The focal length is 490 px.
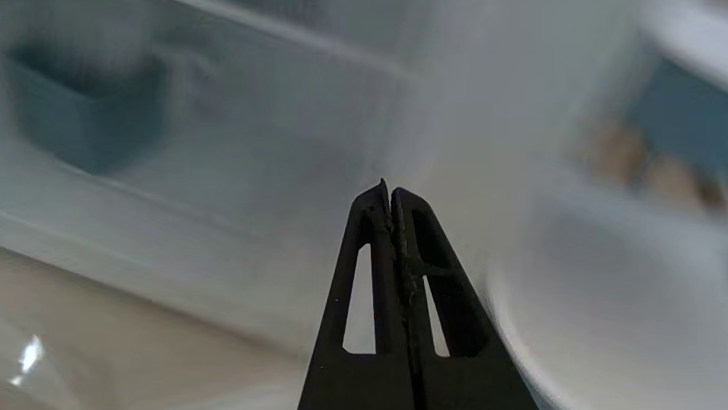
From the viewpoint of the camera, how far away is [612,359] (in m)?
0.447

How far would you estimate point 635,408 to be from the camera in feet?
1.350

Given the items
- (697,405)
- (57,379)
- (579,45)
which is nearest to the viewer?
(579,45)

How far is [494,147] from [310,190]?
21.5 centimetres

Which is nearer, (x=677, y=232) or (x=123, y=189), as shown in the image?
(x=123, y=189)

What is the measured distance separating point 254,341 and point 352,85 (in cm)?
24.2

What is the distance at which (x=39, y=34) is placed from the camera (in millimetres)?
368

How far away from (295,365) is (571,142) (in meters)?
0.245

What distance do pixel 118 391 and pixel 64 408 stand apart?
0.032 m

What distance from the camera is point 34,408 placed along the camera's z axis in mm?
293

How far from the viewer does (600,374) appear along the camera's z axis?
0.428 m

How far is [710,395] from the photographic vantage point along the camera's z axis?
448mm

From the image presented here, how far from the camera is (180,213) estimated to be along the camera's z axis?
1.226ft

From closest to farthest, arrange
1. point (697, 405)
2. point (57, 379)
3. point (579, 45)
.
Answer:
point (579, 45) < point (57, 379) < point (697, 405)

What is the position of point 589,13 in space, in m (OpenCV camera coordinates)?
(0.089, -0.075, 0.203)

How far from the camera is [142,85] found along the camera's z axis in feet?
1.207

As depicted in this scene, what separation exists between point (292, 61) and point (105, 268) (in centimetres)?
24.2

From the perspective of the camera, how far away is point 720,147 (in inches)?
11.53

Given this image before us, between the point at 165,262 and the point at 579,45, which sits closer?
the point at 579,45

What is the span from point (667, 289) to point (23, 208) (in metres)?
0.614

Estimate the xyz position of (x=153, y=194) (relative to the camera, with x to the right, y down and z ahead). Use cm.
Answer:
(-16.3, -0.8, 38.0)

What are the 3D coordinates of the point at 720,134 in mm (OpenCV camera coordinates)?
(204, -40, 292)
